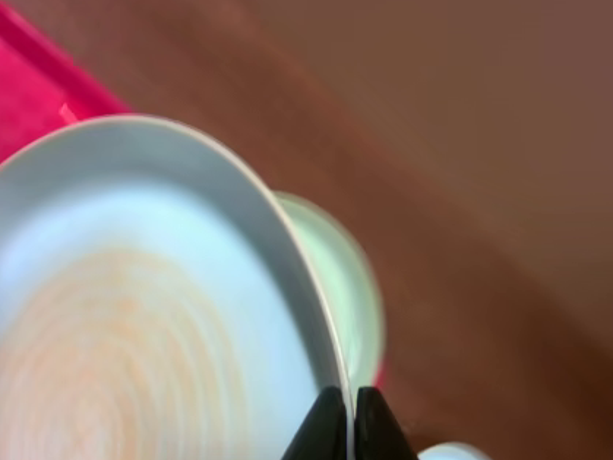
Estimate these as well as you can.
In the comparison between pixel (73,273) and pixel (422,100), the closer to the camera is pixel (73,273).
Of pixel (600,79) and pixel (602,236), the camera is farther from pixel (602,236).
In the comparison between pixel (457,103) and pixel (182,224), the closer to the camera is pixel (182,224).
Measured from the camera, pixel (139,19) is 41.7 centimeters away.
